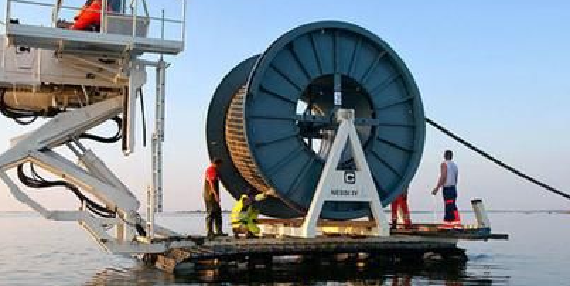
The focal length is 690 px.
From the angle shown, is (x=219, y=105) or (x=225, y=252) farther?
(x=219, y=105)

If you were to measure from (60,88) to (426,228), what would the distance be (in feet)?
27.4

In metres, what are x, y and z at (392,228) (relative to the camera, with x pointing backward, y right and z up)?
(-16.11, 2.50, -1.99)

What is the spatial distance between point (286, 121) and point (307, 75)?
1102mm

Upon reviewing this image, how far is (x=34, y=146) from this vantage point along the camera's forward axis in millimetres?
12594

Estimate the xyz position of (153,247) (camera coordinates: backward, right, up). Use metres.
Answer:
(-11.98, -2.27, -1.80)

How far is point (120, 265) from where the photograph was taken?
1589 centimetres

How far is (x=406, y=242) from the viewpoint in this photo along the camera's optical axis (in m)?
13.5

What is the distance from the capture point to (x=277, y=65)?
14.3 m

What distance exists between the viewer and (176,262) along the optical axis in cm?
1235

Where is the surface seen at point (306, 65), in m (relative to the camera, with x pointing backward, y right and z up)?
(-14.58, 0.45, 1.63)

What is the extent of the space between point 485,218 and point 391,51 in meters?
4.19

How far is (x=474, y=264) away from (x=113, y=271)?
7944 millimetres

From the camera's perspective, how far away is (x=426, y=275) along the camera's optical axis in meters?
12.8

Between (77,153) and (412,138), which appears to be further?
(412,138)

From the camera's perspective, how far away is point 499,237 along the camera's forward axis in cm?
1467

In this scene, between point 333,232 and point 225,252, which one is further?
point 333,232

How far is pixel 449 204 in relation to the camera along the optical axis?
15128 millimetres

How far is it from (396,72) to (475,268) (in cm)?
460

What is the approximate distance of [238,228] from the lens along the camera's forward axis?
44.4 feet

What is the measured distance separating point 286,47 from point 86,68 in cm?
404
